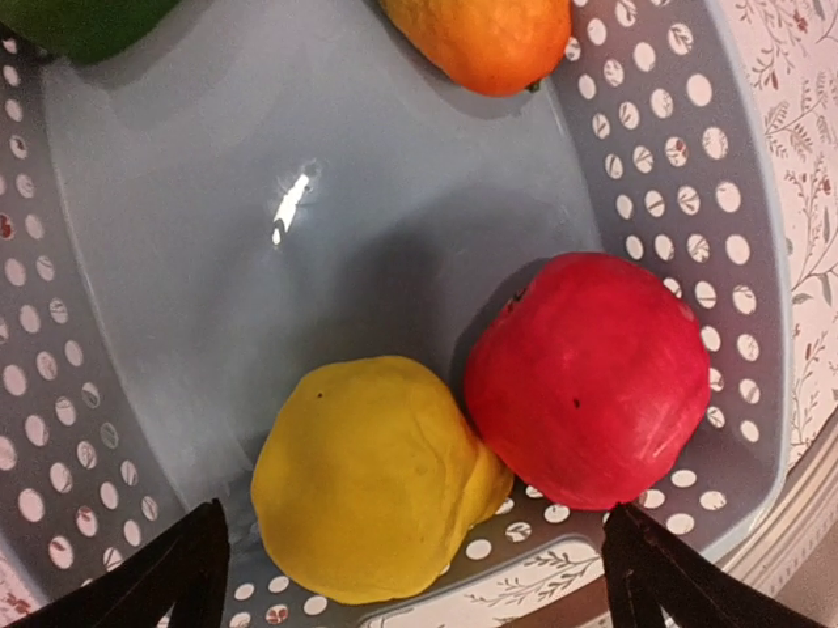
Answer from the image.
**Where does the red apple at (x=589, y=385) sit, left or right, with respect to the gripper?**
right

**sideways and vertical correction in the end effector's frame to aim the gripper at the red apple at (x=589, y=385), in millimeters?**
right: 41, up: 27

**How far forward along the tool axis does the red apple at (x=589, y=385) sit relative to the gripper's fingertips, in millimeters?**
20

